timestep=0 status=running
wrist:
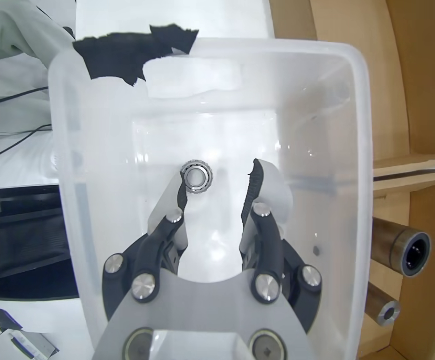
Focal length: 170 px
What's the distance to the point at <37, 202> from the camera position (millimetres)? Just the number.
451
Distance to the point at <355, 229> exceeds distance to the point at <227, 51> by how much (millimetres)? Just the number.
25
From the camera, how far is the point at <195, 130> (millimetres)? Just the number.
183
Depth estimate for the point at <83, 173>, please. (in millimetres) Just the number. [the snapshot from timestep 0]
102
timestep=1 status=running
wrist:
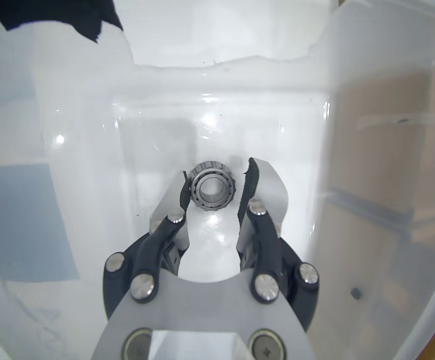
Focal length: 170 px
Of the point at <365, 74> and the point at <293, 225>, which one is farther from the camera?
point at <293, 225>
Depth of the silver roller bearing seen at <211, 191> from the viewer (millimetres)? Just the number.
129
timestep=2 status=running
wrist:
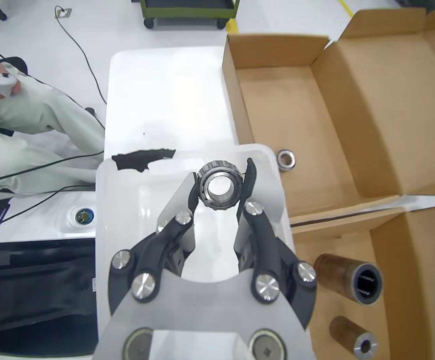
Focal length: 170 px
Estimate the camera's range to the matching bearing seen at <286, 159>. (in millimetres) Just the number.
280
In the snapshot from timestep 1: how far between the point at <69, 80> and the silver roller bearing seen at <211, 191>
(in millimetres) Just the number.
129
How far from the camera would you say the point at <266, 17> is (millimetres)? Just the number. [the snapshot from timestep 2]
1213
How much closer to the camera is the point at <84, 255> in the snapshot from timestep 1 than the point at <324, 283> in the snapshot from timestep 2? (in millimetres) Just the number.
97
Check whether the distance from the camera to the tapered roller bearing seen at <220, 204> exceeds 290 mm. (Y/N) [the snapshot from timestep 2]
N.
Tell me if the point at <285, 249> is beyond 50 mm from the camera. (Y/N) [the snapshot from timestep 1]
Y.
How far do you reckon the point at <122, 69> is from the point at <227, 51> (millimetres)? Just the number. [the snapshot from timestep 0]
66
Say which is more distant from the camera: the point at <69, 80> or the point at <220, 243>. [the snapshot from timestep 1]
point at <220, 243>
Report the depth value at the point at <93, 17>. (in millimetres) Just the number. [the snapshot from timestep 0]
156
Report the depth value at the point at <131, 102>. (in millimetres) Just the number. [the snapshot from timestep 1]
112
